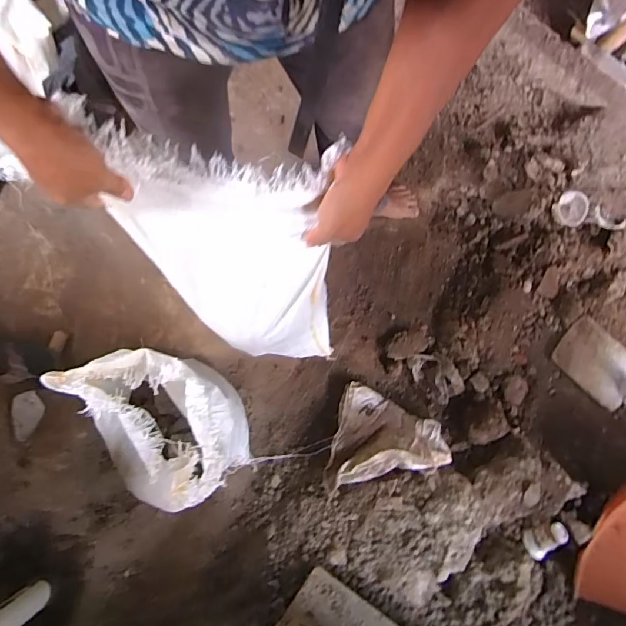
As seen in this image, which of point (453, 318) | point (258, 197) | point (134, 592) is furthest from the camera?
point (453, 318)

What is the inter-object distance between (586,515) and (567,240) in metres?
0.69

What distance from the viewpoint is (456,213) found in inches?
47.87

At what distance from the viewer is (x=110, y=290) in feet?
3.78

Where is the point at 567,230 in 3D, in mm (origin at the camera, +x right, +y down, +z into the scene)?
(688, -223, 1176)

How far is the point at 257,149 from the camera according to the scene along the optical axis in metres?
1.25

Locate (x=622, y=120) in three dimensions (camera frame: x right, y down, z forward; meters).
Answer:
(0.860, -0.536, 1.211)

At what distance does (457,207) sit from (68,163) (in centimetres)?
104.8

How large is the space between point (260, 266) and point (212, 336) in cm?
60.2

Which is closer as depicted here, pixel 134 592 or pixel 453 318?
pixel 134 592

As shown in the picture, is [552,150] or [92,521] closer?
[92,521]

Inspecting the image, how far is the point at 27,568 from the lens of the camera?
0.98 meters

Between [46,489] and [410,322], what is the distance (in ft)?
3.25

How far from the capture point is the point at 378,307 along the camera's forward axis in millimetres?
1183

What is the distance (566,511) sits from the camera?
1.01 meters

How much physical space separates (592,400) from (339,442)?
677 mm

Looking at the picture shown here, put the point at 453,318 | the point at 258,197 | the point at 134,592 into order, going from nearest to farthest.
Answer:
1. the point at 258,197
2. the point at 134,592
3. the point at 453,318

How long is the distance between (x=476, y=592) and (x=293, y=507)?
1.438ft

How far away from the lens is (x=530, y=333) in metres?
1.17

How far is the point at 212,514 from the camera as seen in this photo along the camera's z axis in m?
1.03

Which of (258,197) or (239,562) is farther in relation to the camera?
(239,562)

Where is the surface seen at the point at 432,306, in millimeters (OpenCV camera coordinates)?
(325, -17, 1186)

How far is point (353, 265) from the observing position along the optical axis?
1205 millimetres
